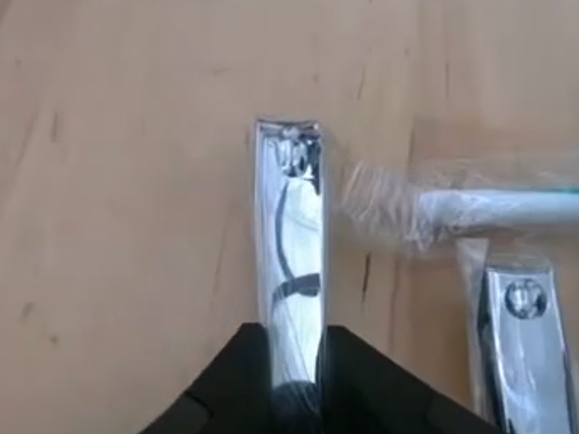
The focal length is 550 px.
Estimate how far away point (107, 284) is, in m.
0.116
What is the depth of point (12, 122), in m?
0.130
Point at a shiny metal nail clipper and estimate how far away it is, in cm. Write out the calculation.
Position in the image: (520, 328)
Edge pixels: (481, 362), (568, 352)
Span in pixels = √((568 − 481)² + (362 − 352)²) = 88 px
Real span ≈ 1.7 cm
Depth = focal length × real span / span in pixels = 550 × 1.7 / 88 = 10.6 cm
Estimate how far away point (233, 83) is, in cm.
13.8
